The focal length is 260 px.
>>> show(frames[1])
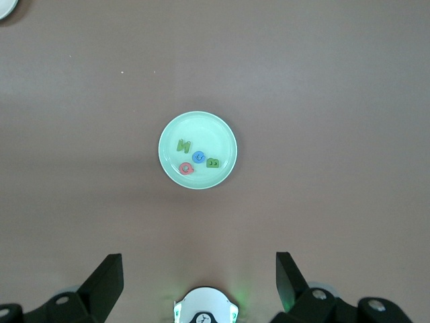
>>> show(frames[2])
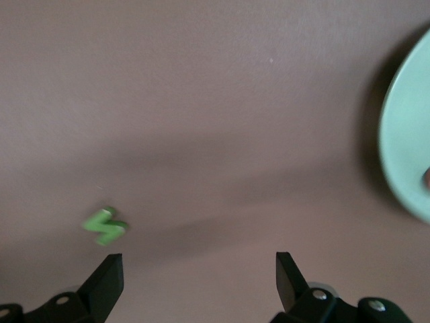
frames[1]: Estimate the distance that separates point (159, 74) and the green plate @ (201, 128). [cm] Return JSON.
{"value_cm": 17.0}
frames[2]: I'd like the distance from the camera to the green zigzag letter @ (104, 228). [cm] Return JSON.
{"value_cm": 26.1}
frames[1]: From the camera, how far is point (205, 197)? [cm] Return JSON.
{"value_cm": 70.5}
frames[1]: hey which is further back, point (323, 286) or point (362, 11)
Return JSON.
{"value": "point (323, 286)"}
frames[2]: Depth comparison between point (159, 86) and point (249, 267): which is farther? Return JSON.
{"value": "point (249, 267)"}
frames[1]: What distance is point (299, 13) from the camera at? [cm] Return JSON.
{"value_cm": 61.5}
